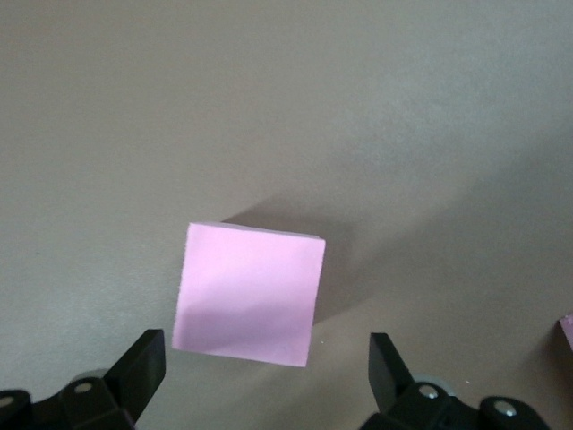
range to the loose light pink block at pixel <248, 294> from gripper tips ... 30 millimeters
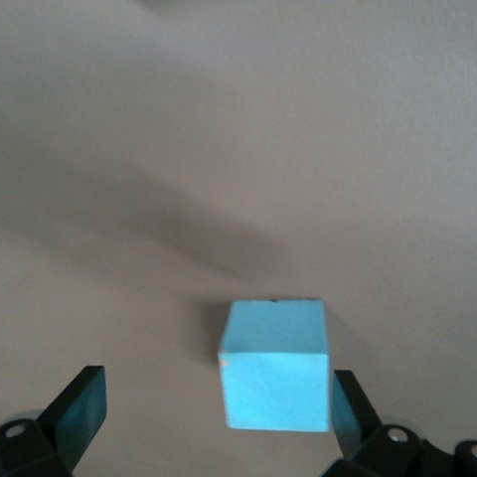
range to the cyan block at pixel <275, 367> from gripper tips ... 53 millimeters
